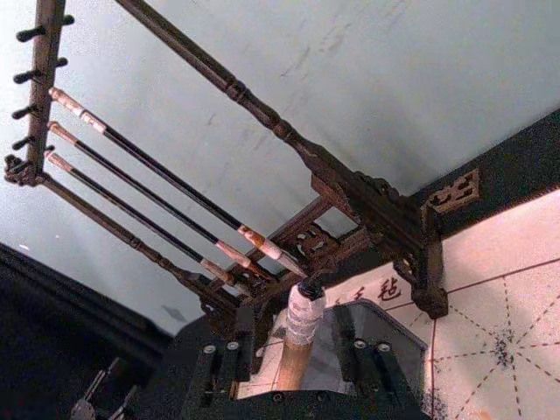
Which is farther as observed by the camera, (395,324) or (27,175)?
(27,175)

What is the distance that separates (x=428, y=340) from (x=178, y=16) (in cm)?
34.6

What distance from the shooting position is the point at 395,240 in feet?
0.820

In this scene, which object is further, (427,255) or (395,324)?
(427,255)

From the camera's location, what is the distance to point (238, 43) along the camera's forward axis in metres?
0.321

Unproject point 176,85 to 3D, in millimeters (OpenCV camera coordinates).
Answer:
(-112, -138, 379)

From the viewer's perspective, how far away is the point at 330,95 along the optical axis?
0.329 meters

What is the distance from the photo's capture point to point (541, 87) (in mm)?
265

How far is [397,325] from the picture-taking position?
22.0 centimetres

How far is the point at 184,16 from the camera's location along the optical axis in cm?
31.8

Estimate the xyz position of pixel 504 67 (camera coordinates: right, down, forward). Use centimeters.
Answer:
(17.5, -11.1, 26.4)

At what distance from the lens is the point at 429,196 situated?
341mm

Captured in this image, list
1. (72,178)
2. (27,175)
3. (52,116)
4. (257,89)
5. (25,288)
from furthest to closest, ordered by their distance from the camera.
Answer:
(25,288) > (72,178) > (52,116) > (27,175) > (257,89)

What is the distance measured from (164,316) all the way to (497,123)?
858 mm

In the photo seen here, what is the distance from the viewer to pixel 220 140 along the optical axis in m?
0.415

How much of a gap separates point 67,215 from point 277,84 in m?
0.559

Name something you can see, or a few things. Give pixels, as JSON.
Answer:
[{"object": "whitish end cap", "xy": [304, 310]}]

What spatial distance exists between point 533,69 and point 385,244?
177 millimetres
